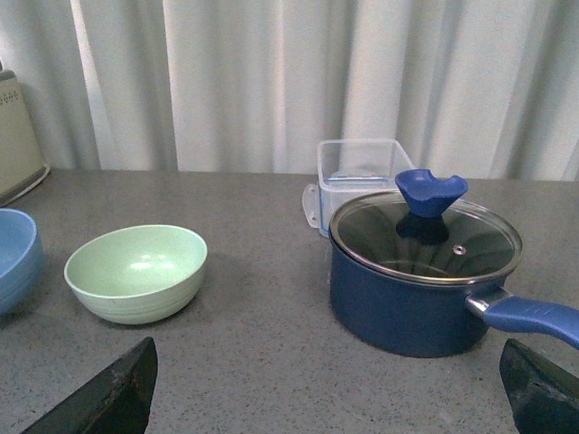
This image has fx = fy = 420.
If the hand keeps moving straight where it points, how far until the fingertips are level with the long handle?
159 millimeters
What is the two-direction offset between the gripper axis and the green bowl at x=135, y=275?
Left by 175 millimeters, then down by 180 millimeters
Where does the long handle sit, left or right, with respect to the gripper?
Right
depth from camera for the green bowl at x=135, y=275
459 millimeters
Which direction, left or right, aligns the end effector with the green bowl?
Left
